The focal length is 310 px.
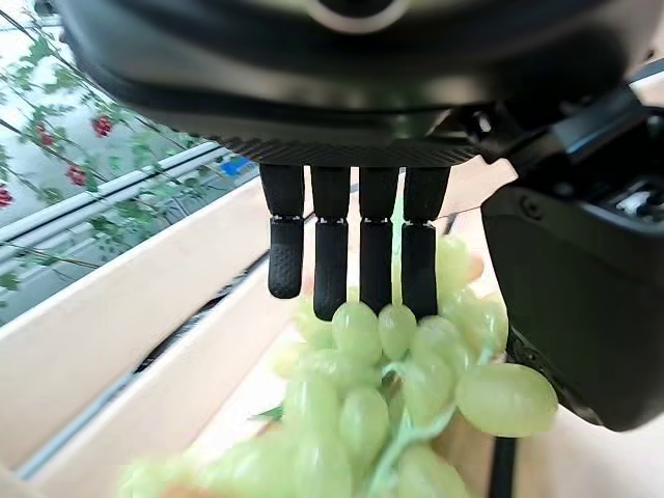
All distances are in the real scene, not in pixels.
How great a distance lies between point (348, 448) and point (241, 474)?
0.03m

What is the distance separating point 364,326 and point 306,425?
3.4cm

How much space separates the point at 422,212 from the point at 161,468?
4.94 inches

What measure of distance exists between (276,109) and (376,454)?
0.299 feet

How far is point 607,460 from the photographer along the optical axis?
3.59 inches

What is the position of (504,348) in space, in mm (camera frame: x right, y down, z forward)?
(50, 28, 101)

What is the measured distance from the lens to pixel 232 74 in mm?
45

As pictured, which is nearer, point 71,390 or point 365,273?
point 365,273

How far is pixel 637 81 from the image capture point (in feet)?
0.73

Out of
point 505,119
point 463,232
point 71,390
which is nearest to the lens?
point 505,119

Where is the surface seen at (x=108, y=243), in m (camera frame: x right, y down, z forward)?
(-0.494, -0.034, 0.645)

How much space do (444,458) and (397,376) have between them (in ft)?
0.10

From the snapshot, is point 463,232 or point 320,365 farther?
point 463,232

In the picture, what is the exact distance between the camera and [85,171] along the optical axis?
2.131 feet

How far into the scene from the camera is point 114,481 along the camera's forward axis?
0.557 feet

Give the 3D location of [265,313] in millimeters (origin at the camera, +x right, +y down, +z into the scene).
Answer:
(-71, 46, 266)

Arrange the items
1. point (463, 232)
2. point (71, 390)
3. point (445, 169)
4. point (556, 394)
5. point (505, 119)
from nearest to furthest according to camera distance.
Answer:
point (505, 119), point (556, 394), point (445, 169), point (71, 390), point (463, 232)

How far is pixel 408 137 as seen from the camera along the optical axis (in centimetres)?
6.1

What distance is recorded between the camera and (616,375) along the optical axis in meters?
0.06

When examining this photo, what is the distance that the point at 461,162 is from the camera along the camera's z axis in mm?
78

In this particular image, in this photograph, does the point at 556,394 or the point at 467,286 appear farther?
the point at 467,286

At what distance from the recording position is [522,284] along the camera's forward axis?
6.6 centimetres

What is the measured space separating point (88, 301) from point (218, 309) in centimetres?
7.8
